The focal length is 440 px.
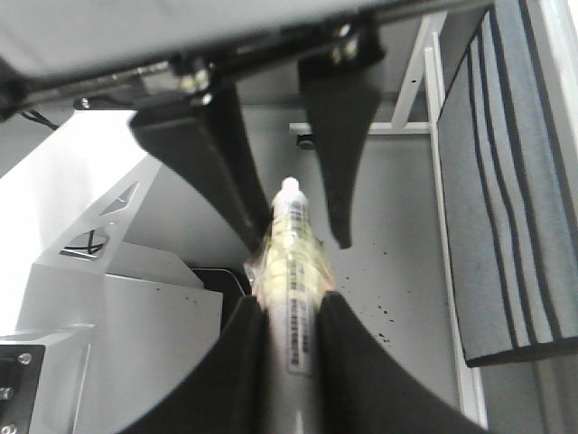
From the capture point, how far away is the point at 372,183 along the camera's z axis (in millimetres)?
1168

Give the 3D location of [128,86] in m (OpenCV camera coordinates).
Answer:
(-0.041, -0.030, 0.111)

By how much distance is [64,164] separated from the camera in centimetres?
45.6

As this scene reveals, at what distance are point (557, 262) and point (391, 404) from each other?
38.2 cm

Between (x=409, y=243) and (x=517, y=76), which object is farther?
(x=409, y=243)

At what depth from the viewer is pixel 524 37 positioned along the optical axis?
1.436ft

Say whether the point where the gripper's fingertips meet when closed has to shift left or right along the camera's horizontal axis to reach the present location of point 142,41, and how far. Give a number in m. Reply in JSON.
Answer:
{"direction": "left", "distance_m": 0.023}

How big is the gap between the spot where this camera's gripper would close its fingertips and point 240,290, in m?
0.877

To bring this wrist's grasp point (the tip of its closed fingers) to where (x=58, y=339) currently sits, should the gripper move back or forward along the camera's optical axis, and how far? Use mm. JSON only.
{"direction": "forward", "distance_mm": 275}

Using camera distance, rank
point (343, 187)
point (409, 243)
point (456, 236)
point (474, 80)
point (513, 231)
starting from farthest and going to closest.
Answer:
point (409, 243) > point (456, 236) > point (474, 80) > point (513, 231) > point (343, 187)

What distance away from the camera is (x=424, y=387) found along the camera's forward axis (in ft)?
0.237

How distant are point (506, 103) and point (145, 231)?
0.922m

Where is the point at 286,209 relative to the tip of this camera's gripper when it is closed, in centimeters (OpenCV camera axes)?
(-0.3, -3.1, 3.5)

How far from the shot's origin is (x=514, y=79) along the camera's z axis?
0.459 meters

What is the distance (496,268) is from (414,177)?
0.697 metres

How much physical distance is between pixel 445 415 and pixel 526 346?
0.425 meters

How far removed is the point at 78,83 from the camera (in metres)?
0.112

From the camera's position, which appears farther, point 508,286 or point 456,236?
point 456,236

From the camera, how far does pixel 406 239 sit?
110.5 centimetres

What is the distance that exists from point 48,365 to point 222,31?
1.234ft

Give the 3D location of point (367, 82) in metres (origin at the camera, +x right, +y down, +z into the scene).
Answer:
(0.018, -0.030, 0.107)

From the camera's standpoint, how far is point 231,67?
11.1 cm

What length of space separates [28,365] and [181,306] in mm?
401

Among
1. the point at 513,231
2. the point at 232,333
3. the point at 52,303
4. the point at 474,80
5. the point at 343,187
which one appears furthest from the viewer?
the point at 474,80

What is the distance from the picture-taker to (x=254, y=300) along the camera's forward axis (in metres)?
0.110

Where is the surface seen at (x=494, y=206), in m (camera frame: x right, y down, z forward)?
(0.225, -0.001, 0.496)

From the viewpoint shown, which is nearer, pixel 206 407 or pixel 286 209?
pixel 206 407
